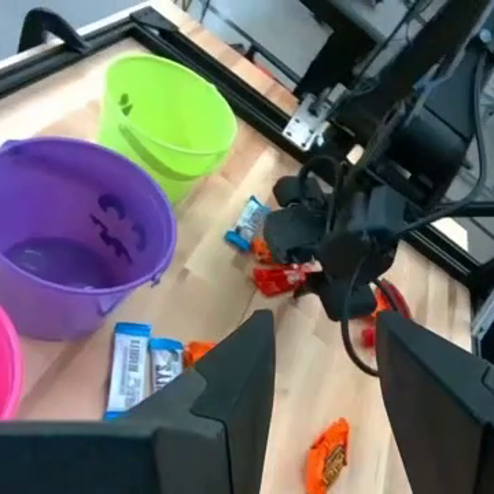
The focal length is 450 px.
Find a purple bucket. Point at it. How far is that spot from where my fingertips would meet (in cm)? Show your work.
Where the fingertips would meet: pixel (327, 328), depth ≈ 11.0 cm
Purple bucket: pixel (70, 212), depth ≈ 41.4 cm
Ahead = object depth - fingertip depth = 41.4 - 11.0 = 30.4 cm
Right of the fingertips ≈ -21.2 cm
Down from the fingertips ≈ -5.6 cm
Straight-line distance = √(ahead² + right² + down²) = √(30.4² + (-21.2)² + (-5.6)²) = 37.5 cm
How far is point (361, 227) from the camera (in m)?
0.360
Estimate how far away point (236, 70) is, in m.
0.797
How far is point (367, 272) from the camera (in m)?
0.390
